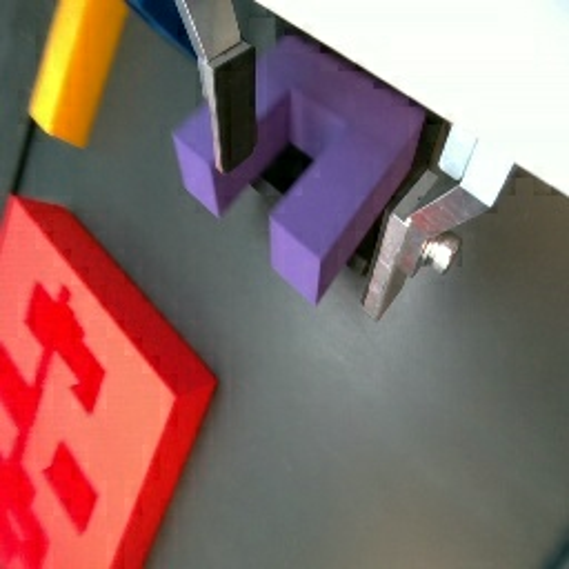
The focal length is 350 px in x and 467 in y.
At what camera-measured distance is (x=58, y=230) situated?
320mm

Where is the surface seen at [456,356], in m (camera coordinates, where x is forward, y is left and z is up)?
(0.214, -0.110, -0.032)

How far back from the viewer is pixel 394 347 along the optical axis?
0.753 feet

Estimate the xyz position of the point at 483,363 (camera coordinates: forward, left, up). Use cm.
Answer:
(20.7, -12.4, -3.4)

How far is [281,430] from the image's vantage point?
263 millimetres

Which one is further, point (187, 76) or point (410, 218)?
point (187, 76)

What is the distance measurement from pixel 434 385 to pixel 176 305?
20.9 centimetres

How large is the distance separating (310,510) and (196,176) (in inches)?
7.54

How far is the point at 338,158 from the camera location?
17.9 cm

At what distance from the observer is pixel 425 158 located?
21.1 cm

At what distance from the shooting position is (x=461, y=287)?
21.3cm

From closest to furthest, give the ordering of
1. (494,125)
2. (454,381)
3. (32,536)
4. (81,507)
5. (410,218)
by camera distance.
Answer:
1. (494,125)
2. (410,218)
3. (454,381)
4. (81,507)
5. (32,536)

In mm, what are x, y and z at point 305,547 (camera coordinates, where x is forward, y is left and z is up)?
(254, -20, -144)

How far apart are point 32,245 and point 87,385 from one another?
4.17 inches

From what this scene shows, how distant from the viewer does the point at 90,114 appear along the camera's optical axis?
349 mm

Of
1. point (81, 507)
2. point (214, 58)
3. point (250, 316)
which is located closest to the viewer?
point (214, 58)

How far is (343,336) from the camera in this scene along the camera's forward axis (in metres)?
0.24

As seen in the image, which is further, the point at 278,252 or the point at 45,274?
the point at 45,274

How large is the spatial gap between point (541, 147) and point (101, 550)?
32.7cm

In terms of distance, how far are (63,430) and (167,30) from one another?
24.8 centimetres

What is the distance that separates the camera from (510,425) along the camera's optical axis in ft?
0.66

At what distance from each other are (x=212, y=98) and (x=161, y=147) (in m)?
0.19

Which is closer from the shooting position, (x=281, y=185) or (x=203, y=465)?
(x=281, y=185)
